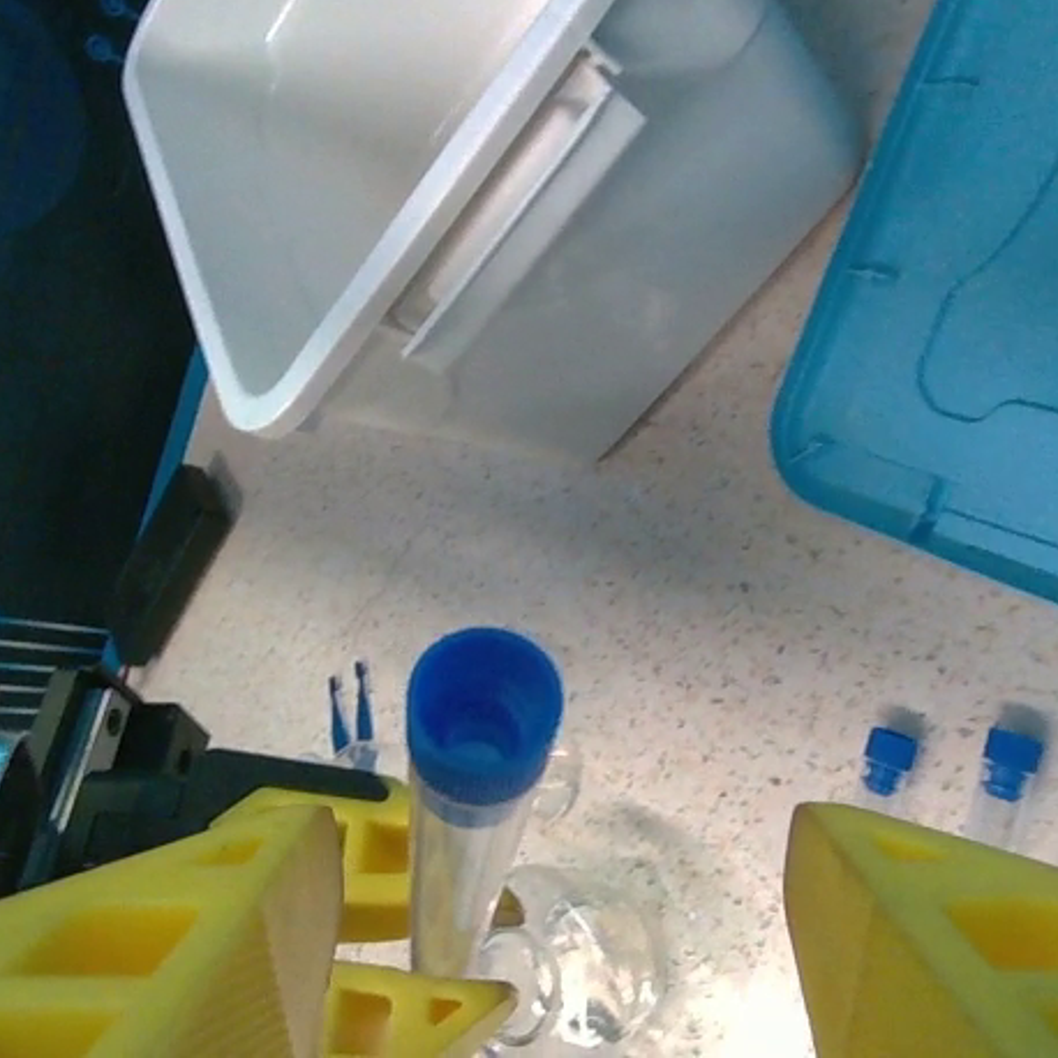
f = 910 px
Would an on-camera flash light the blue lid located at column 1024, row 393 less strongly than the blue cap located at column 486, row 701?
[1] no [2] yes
[2] yes
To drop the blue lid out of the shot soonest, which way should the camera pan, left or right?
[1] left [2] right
[1] left
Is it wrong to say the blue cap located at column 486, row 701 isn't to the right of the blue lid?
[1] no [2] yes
[1] no
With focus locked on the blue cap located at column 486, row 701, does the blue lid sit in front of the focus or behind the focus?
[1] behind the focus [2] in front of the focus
[1] behind the focus
